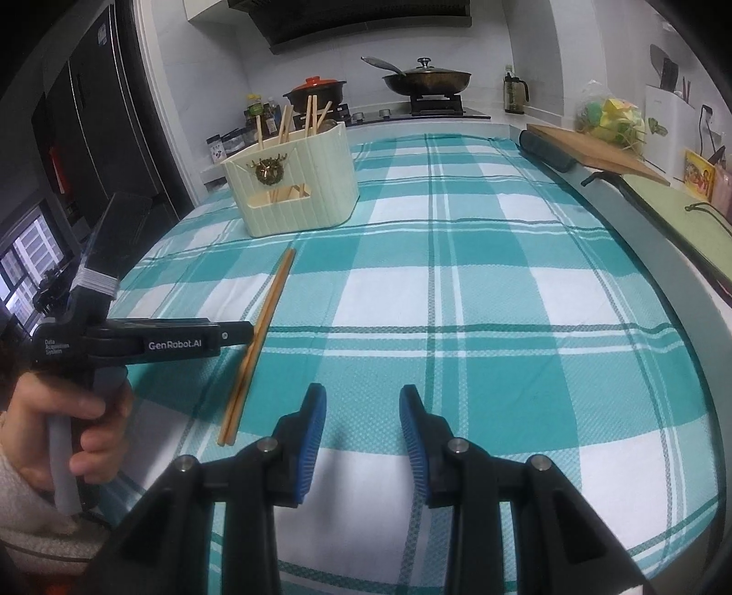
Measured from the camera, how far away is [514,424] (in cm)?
14.0

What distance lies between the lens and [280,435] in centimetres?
8.0

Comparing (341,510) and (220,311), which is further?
(220,311)

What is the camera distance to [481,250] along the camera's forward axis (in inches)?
10.29

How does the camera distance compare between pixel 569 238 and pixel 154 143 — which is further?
pixel 154 143

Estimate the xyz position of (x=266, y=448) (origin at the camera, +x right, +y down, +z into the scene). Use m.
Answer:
(-0.027, 0.038, 0.071)

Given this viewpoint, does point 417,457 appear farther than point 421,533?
No

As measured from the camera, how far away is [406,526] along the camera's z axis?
113 millimetres

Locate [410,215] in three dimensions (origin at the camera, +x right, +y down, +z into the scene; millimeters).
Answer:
(63, -128, 337)

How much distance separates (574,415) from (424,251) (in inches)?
8.14

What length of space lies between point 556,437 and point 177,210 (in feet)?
3.915

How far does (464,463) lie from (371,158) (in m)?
0.646

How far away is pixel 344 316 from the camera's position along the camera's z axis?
0.760 ft

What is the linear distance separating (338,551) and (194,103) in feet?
4.036

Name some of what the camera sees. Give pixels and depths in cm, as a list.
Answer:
- chopsticks [262, 329]: 23.3 cm

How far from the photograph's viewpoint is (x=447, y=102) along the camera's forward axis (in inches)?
28.40

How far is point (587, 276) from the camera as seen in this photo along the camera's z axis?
0.678 feet

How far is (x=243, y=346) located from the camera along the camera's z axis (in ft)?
0.741
